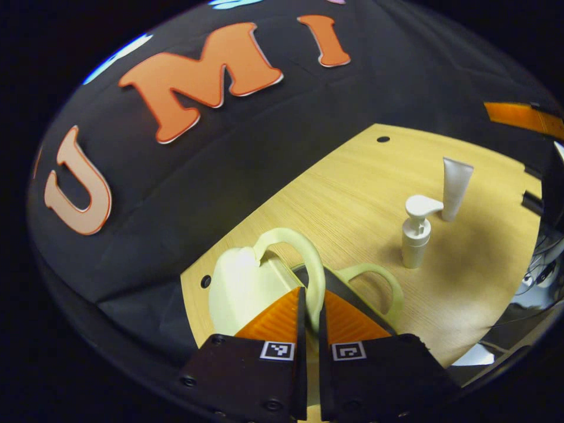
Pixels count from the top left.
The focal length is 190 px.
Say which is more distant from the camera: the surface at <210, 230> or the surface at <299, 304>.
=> the surface at <210, 230>
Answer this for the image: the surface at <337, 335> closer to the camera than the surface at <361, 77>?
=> yes
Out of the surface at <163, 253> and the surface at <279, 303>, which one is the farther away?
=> The surface at <163, 253> lies farther out.
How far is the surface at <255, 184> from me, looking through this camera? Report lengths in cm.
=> The camera is 62.2 cm from the surface at <255, 184>.
